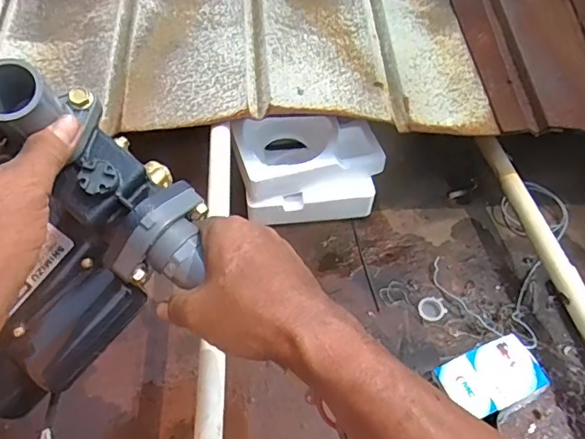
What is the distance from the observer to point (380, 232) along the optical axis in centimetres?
82.3

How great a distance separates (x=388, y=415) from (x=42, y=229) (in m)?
0.211

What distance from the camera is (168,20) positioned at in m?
0.808

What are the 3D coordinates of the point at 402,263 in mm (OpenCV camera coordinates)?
(172, 69, 795)

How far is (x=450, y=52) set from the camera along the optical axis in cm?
80.9

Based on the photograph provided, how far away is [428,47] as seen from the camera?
2.648 ft

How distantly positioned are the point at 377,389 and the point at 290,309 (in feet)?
0.212

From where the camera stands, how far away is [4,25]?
0.802 metres

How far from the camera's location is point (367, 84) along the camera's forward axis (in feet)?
2.492

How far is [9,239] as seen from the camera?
0.261 meters

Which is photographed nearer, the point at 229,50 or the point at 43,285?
the point at 43,285

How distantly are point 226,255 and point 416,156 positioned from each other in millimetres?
644

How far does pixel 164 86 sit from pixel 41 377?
462 mm

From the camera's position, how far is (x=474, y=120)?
0.737 metres

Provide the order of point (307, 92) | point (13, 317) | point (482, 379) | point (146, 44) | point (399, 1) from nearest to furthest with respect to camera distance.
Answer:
point (13, 317), point (482, 379), point (307, 92), point (146, 44), point (399, 1)

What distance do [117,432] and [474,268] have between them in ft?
1.821

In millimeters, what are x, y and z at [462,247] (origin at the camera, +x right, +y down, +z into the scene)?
(267, 44, 804)

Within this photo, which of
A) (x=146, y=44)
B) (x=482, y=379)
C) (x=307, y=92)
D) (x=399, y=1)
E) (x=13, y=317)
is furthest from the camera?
(x=399, y=1)

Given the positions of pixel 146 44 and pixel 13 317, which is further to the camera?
pixel 146 44

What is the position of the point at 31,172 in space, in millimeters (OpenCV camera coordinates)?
(-146, -26, 286)

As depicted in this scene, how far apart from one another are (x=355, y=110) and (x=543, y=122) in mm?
278

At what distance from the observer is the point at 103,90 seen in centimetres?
72.9

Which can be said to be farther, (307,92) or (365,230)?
(365,230)
